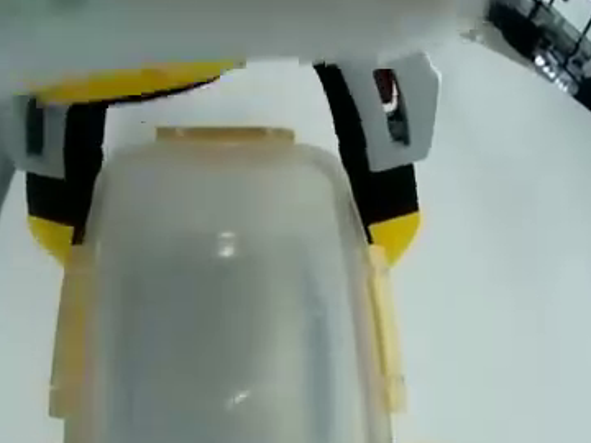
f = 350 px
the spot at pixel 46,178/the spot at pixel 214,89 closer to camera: the spot at pixel 46,178
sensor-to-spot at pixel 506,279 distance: 242mm
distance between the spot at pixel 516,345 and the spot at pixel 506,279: 53mm
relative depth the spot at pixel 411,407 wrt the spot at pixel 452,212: -89mm
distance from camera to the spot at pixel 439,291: 219mm
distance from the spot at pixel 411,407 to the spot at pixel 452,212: 155mm
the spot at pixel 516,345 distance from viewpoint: 213mm
